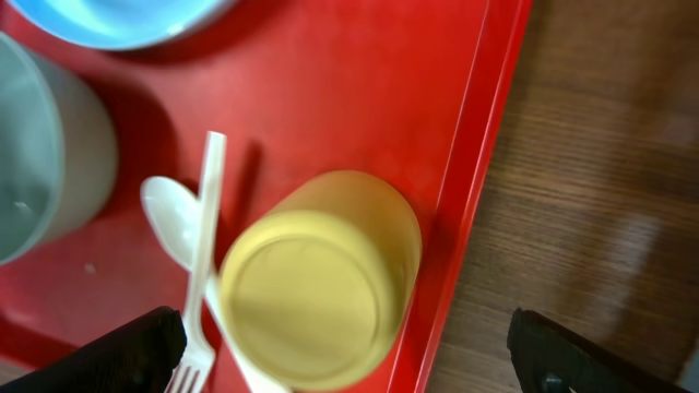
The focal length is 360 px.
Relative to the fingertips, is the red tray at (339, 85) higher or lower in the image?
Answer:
Higher
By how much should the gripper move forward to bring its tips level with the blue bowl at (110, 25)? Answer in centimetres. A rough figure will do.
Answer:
14 centimetres
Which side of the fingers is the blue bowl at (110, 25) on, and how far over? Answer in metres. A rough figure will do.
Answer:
Left: 0.13 metres
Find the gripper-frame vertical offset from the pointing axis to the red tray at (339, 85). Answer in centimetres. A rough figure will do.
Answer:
Up: 5 centimetres
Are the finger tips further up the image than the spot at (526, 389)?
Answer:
Yes
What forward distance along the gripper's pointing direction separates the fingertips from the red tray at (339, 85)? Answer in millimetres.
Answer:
113 millimetres
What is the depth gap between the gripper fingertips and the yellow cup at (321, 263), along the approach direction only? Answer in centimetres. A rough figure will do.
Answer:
1 centimetre
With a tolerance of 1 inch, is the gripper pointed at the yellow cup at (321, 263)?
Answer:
Yes
